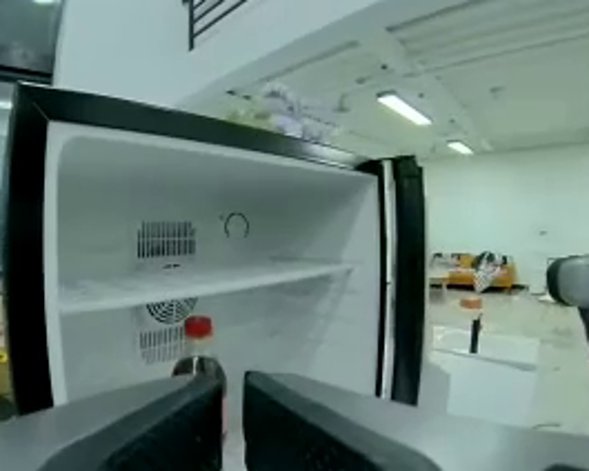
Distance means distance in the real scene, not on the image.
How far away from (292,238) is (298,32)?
2.133 m

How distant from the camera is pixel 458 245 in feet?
19.523

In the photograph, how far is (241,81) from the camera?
9.437 feet

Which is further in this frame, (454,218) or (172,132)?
(454,218)

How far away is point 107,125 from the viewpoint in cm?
18.6

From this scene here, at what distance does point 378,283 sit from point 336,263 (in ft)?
0.204

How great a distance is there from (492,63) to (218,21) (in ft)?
8.656

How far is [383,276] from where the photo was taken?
0.452m

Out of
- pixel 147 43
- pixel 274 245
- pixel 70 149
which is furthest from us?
pixel 147 43

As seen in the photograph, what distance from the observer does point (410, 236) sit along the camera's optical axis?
437 mm

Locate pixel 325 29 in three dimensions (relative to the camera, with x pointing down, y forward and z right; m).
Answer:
(-1.372, 2.046, 0.252)

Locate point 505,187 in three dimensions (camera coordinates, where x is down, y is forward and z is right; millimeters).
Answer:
(-748, 5434, 3622)

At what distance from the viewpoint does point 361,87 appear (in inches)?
132.46

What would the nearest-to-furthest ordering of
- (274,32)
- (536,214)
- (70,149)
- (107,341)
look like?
(70,149)
(107,341)
(274,32)
(536,214)

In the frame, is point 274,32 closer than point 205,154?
No

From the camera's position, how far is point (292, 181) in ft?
1.275

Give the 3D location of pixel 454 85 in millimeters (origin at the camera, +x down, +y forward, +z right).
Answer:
(-1509, 3233, 1708)

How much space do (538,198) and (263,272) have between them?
247.73 inches

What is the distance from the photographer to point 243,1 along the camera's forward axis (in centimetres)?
256.7

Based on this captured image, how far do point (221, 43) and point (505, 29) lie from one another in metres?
2.396

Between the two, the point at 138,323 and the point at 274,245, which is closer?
the point at 138,323

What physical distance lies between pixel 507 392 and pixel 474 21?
2.509 m

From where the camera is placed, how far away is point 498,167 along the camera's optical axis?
547.9 cm
